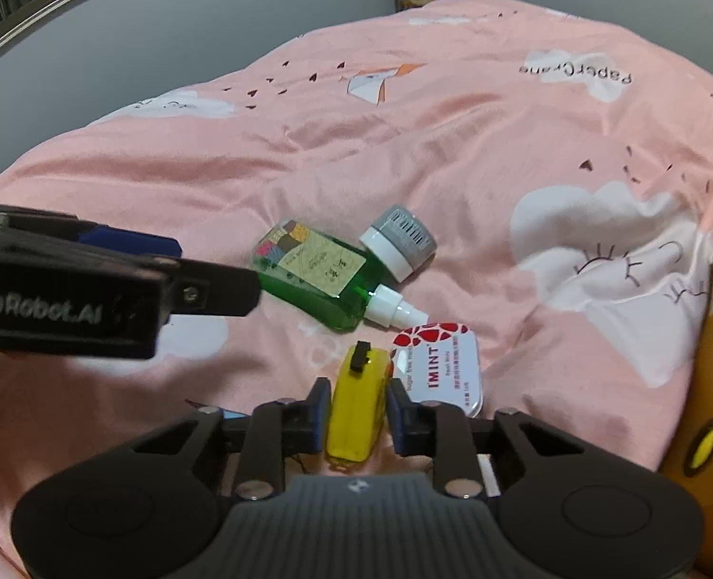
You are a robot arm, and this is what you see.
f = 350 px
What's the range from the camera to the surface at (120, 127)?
24.8 centimetres

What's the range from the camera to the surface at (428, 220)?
23.7 centimetres

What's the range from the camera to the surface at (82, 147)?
21.8 centimetres

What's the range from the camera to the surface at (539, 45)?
39.9 centimetres

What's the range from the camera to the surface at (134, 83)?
89.2 centimetres

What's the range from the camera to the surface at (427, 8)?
69.2 centimetres

